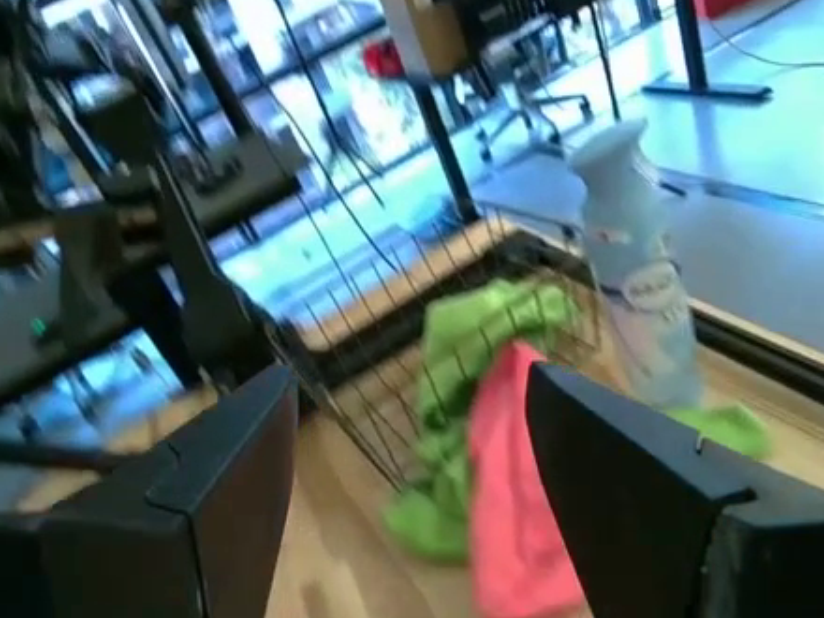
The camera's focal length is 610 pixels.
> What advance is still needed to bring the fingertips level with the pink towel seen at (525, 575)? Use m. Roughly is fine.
0.21 m.
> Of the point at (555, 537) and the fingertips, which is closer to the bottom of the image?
The point at (555, 537).
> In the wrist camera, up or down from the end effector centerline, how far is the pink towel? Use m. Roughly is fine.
Down: 0.27 m.
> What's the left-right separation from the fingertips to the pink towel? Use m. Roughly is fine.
Right: 0.10 m.
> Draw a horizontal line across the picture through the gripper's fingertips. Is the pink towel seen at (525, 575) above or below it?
Below.
